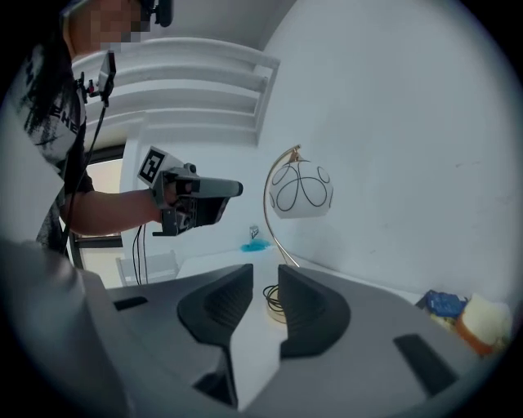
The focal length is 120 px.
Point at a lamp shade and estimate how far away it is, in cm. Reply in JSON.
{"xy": [300, 188], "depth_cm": 20.5}
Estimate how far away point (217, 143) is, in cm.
75.6
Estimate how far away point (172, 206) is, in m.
0.18
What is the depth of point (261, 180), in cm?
84.2
